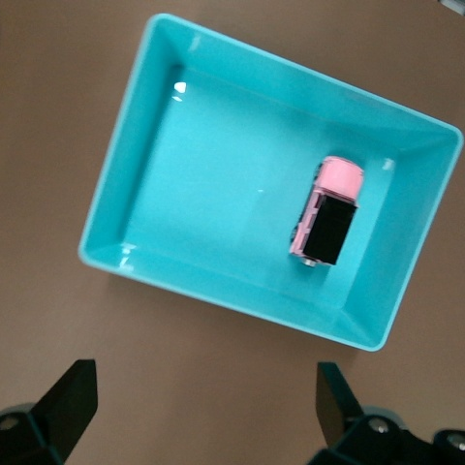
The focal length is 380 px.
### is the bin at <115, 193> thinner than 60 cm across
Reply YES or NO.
YES

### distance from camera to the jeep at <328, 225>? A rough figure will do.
42 cm

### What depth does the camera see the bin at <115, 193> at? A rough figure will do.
40 cm

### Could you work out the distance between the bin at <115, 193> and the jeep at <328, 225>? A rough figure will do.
24 cm

